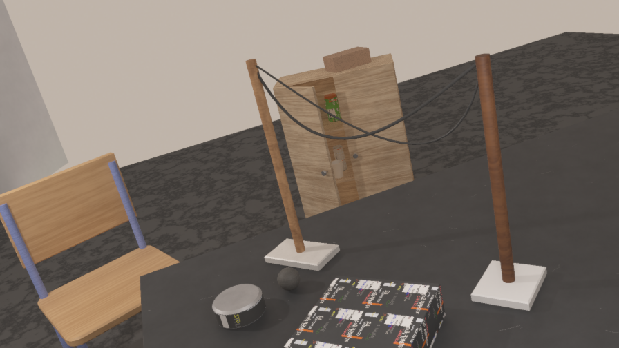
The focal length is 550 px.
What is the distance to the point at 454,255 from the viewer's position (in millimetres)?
946

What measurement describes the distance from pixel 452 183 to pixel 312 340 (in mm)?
619

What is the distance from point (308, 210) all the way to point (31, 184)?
4.490 feet

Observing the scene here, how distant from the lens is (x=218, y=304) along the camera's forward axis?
0.90 meters

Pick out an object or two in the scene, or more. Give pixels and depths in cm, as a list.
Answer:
- can (239, 306): 88.4 cm

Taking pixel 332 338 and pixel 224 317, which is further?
pixel 224 317

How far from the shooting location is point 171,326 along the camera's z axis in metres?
0.94

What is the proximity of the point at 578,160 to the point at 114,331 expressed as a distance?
6.890 ft

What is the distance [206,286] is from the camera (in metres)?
1.04

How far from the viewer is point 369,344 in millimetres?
695

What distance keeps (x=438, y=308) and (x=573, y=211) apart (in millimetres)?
386

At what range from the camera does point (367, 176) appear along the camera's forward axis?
2771 mm

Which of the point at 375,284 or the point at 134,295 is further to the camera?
the point at 134,295

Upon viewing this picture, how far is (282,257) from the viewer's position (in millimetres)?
1049

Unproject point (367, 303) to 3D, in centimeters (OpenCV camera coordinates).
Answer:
(8.1, 18.3, 77.7)

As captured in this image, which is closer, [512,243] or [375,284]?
[375,284]

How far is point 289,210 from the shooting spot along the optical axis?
101.8 cm

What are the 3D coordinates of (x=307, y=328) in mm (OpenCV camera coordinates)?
(-3, 212, 755)
